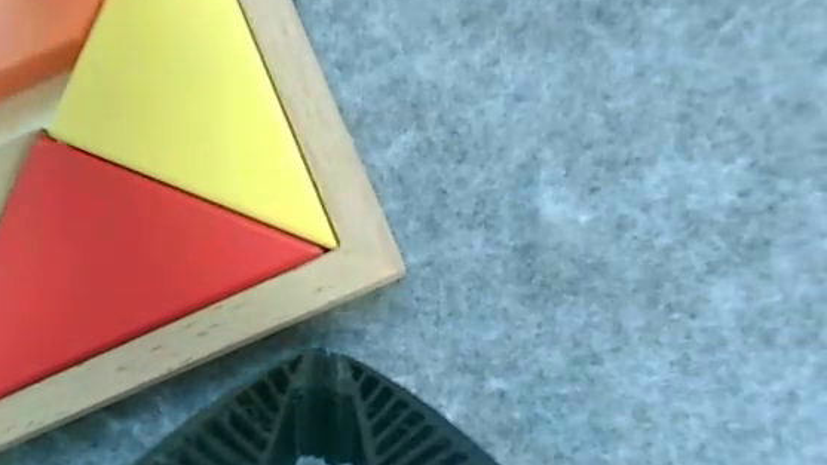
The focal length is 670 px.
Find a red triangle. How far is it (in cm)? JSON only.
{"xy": [103, 254], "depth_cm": 13.8}
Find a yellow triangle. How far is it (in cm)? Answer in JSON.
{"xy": [168, 98], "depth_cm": 14.0}
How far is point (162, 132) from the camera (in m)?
0.139
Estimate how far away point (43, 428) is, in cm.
13.7
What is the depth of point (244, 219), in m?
0.135
